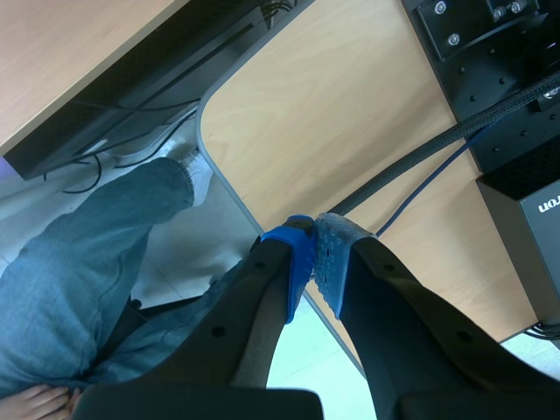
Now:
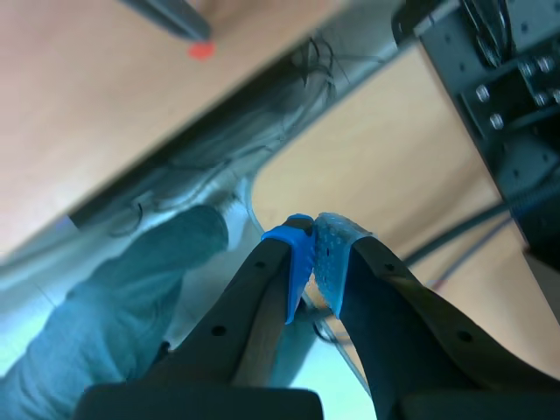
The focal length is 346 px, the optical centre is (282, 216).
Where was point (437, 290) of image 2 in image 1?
[395, 221]
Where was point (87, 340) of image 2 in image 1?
[47, 296]
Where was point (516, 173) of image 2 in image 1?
[473, 99]
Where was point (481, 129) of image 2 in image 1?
[438, 49]
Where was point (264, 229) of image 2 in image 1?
[217, 163]
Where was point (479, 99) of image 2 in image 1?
[435, 11]
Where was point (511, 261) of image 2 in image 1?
[464, 188]
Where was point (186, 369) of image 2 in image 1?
on the gripper
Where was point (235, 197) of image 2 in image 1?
[198, 149]
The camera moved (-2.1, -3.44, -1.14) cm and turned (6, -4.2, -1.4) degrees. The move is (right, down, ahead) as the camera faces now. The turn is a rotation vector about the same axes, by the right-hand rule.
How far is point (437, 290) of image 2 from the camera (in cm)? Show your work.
Same point in image 1: (395, 221)
Lens distortion: small
Without the rotation = (395, 221) rotated by (-6, 4.2, 1.4) degrees = (424, 261)
Shift in y = 261 - 290 = -29 px
Pixels from centre = 261 - 216 = 45 px
Depth = (focal length * move down - pixels from centre * move ahead) / shift = (346 * (-3.44) - 45 * (-1.14)) / (-29) = (-1190.24 - (-51.3)) / (-29) = -1138.94 / (-29) = 39.3 cm
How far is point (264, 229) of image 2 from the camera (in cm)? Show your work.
Same point in image 1: (217, 163)
Lens distortion: small
Without the rotation = (217, 163) rotated by (-6, 4.2, 1.4) degrees = (244, 199)
Shift in y = 199 - 229 = -30 px
Pixels from centre = 199 - 216 = -17 px
Depth = (focal length * move down - pixels from centre * move ahead) / shift = (346 * (-3.44) - (-17) * (-1.14)) / (-30) = (-1190.24 - 19.38) / (-30) = -1209.62 / (-30) = 40.3 cm
